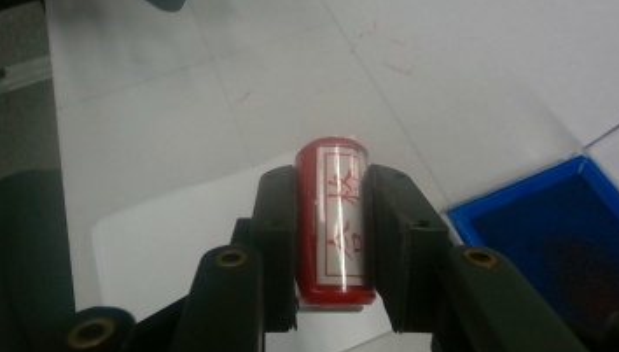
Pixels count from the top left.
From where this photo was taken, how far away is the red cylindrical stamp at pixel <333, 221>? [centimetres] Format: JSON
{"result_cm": 9}
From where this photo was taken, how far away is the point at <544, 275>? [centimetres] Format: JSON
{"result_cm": 17}
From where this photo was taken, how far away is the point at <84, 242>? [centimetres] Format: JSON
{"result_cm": 20}
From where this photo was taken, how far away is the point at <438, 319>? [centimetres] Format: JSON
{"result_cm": 8}
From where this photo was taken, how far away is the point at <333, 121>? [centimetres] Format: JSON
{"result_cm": 23}
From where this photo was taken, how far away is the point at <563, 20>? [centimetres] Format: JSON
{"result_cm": 27}
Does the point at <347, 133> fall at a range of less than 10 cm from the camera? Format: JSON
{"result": false}
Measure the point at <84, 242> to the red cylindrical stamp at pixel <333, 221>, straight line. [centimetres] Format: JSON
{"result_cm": 17}
